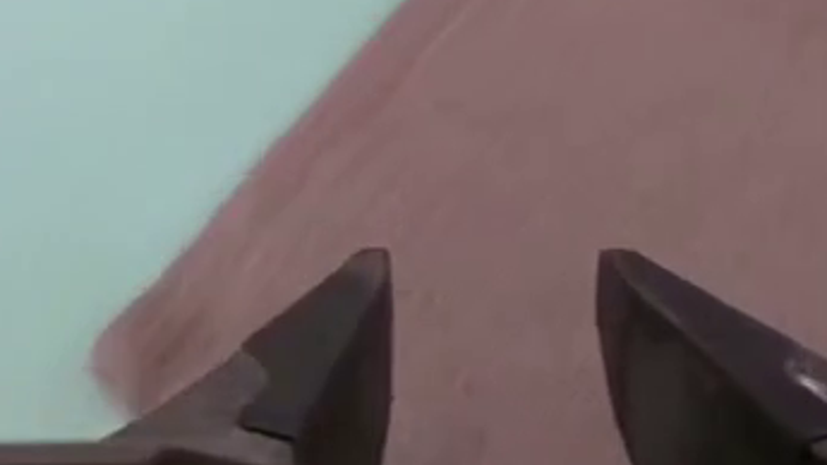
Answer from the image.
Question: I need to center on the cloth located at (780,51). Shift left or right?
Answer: right

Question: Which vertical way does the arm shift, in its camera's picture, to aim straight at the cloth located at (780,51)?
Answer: up

